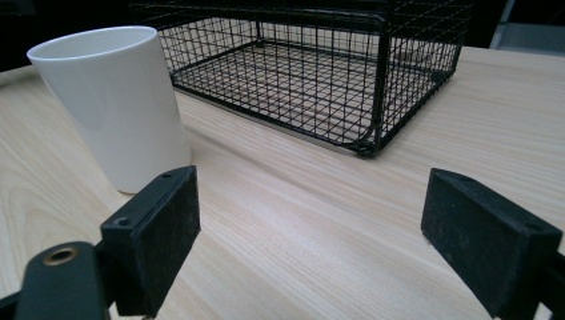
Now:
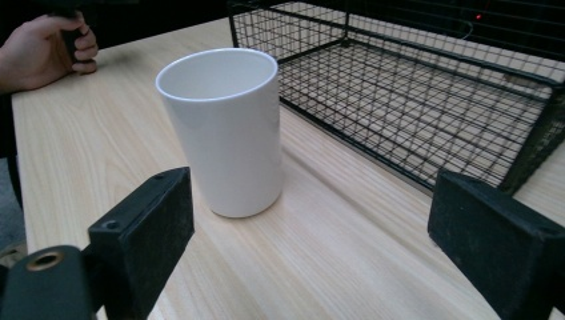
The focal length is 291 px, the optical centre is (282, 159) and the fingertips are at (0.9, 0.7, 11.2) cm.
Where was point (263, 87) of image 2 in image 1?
[141, 45]
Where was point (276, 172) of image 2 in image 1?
[177, 141]
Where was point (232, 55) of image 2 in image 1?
[115, 33]
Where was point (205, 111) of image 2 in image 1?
[82, 71]
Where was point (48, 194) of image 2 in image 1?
out of view
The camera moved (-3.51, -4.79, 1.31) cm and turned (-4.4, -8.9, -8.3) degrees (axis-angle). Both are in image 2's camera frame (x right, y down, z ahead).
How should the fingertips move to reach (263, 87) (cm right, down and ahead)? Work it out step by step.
Same point in image 1: (141, 45)
Lens distortion: small
With the camera's turn undone = (141, 45) rotated by (4.4, 8.9, 8.3) degrees = (208, 10)
Shift in y = 10 - 87 = -77 px
Pixels from centre = 10 - 159 = -149 px
Depth = (focal length * move down - pixels from centre * move ahead) / shift = (291 * (-4.79) - (-149) * 1.31) / (-77) = (-1393.89 - (-195.19)) / (-77) = -1198.7 / (-77) = 15.6 cm
Right of the camera = (x - centre x) * depth / focal length = (263 - 282) * 15.6 / 291 = -1.0 cm
Down from the camera = (y - centre y) * depth / focal length = (87 - 159) * 15.6 / 291 = -3.9 cm
Offset = (right, down, depth) - fingertips = (-1.0, -3.9, 15.6) - (0.9, 0.7, 11.2) = (-1.9, -4.6, 4.4) cm
Would the fingertips close on that exact spot? no
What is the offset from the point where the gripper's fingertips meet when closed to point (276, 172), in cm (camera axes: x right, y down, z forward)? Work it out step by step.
Same point in image 1: (177, 141)
Lens distortion: small
With the camera's turn undone = (177, 141) rotated by (4.4, 8.9, 8.3) degrees = (230, 108)
Shift in y = 108 - 172 = -64 px
Pixels from centre = 108 - 159 = -51 px
Depth = (focal length * move down - pixels from centre * move ahead) / shift = (291 * (-4.79) - (-51) * 1.31) / (-64) = (-1393.89 - (-66.81)) / (-64) = -1327.08 / (-64) = 20.7 cm
Right of the camera = (x - centre x) * depth / focal length = (276 - 282) * 20.7 / 291 = -0.4 cm
Down from the camera = (y - centre y) * depth / focal length = (172 - 159) * 20.7 / 291 = 0.9 cm
Offset = (right, down, depth) - fingertips = (-0.4, 0.9, 20.7) - (0.9, 0.7, 11.2) = (-1.3, 0.2, 9.5) cm
Would the fingertips close on that exact spot? no
